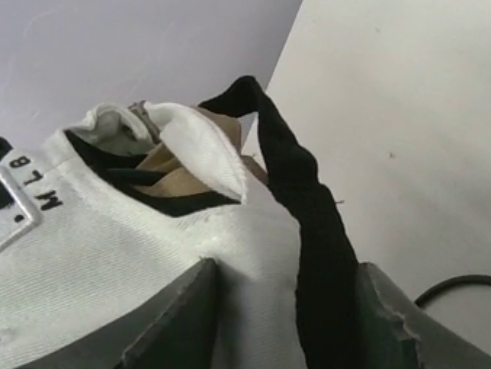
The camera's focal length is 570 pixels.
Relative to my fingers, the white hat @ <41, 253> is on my left.
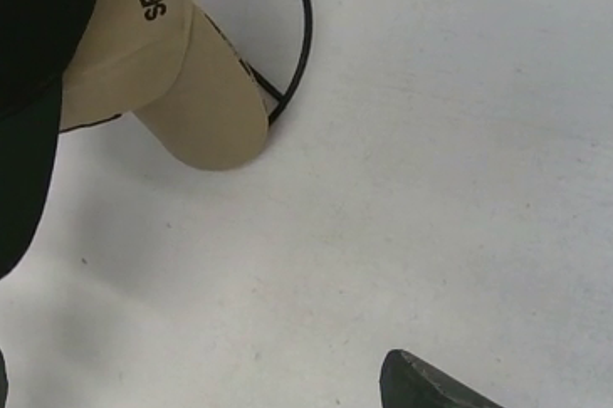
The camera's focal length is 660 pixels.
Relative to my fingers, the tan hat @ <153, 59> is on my left.
